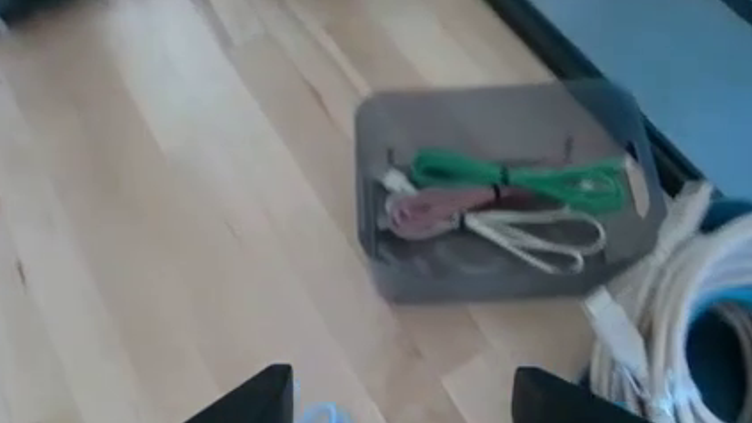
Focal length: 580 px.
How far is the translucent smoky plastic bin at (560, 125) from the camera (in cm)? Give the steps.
Physical size ≈ 22.9 cm
Edge pixels: (357, 200), (659, 183)
Size in pixels = √((659 − 357)² + (200 − 183)²) = 302 px
Distance from the camera = focal length × physical size ÷ size in pixels = 580 × 22.9 ÷ 302 = 44.0 cm
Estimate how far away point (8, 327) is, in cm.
44.3
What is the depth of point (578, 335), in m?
0.417
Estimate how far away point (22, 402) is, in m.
0.420
